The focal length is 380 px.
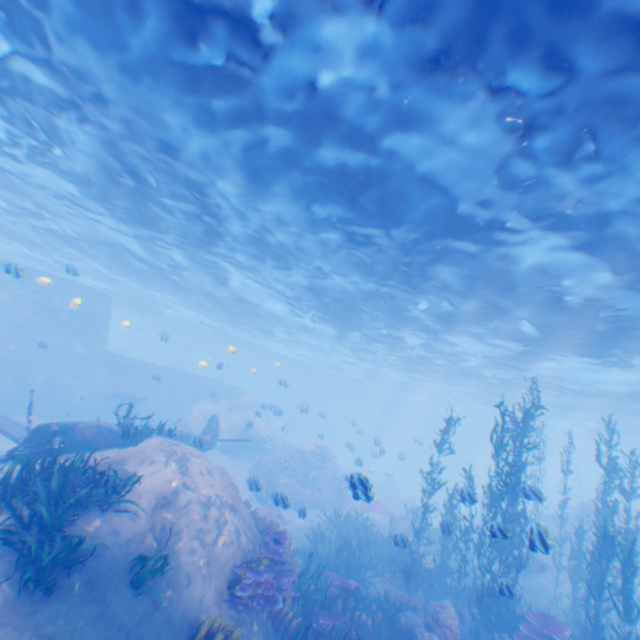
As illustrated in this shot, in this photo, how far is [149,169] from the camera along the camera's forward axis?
47.5 ft

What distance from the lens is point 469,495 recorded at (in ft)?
34.7

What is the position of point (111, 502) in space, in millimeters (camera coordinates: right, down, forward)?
(-4486, 3937, 8242)

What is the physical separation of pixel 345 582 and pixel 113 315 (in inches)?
2440

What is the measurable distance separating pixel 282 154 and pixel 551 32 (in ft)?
23.6

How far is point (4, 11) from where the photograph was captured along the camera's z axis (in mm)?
9254

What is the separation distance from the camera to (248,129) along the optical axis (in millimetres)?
10779

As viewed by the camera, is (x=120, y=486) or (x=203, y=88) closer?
(x=120, y=486)

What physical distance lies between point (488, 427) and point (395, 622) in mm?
69604

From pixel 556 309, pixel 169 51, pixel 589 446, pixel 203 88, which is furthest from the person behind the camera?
pixel 589 446

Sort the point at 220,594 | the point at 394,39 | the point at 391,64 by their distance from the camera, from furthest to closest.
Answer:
the point at 220,594, the point at 391,64, the point at 394,39

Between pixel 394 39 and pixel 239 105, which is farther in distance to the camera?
pixel 239 105

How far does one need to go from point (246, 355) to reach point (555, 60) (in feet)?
207

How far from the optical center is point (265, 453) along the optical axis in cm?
2918

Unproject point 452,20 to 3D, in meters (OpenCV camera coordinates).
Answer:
(2.34, -5.29, 6.61)

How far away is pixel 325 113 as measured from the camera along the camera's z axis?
9.44 m

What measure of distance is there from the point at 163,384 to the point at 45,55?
28251mm

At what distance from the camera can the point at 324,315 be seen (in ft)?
90.1

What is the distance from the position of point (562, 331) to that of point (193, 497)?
1796 centimetres

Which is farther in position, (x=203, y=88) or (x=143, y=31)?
(x=203, y=88)

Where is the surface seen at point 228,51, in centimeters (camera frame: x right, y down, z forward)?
(-205, -603, 852)

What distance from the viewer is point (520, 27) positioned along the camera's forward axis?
6399 mm

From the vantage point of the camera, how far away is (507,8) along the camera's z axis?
6.19m
